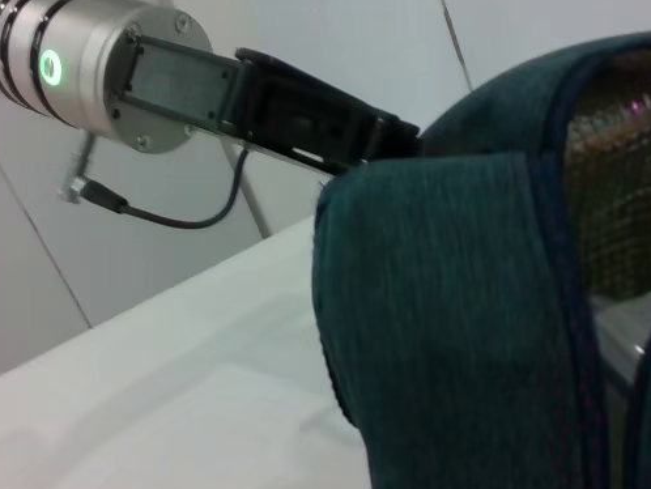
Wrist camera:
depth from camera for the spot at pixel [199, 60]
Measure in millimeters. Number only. 305
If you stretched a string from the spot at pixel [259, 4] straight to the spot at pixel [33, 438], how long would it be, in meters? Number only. 0.61
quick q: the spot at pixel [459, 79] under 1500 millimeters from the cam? Yes.
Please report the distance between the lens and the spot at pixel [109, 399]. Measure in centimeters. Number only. 57
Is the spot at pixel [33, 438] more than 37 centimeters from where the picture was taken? Yes.
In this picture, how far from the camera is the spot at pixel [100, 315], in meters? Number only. 1.55
